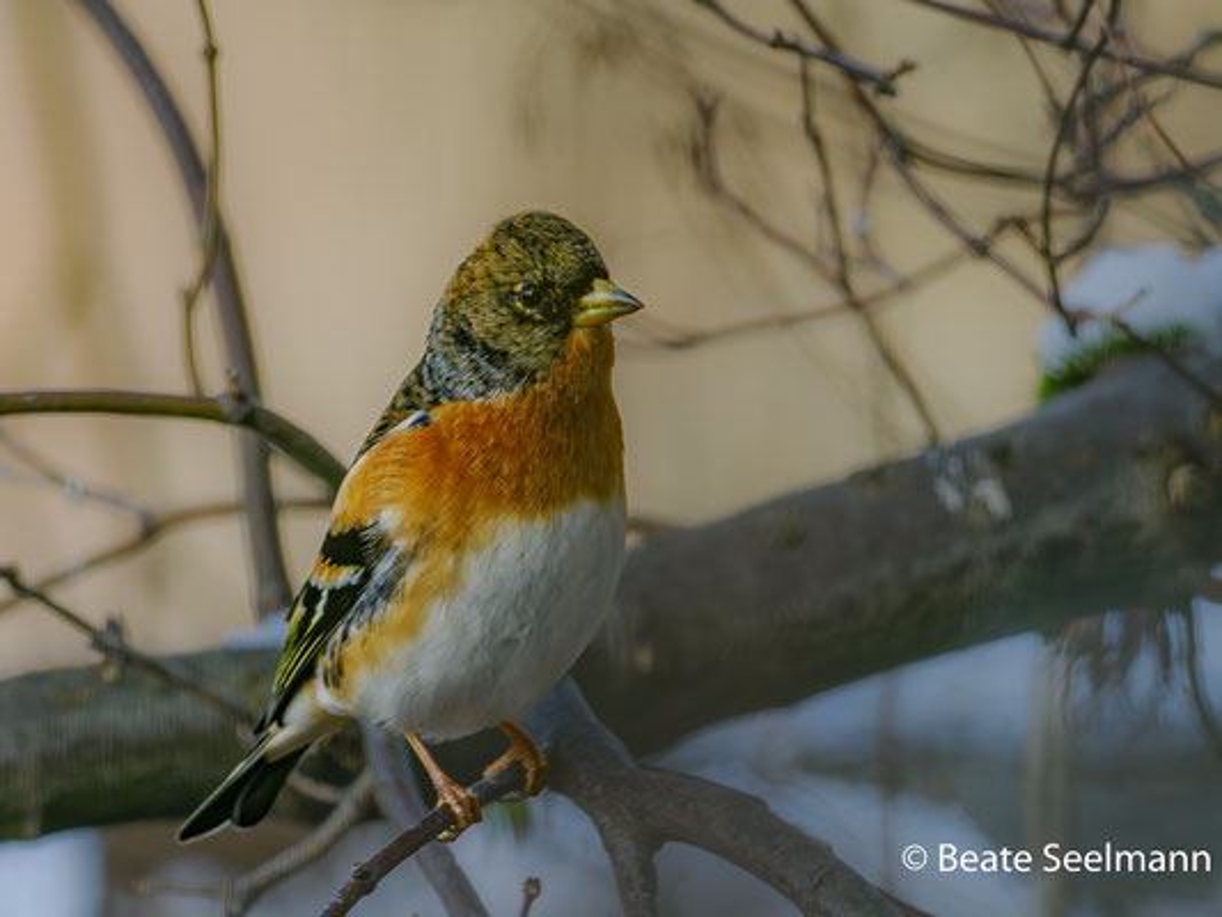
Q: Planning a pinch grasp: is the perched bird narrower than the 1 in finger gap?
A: No
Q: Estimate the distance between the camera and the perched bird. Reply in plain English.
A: Roughly 16.9 in.
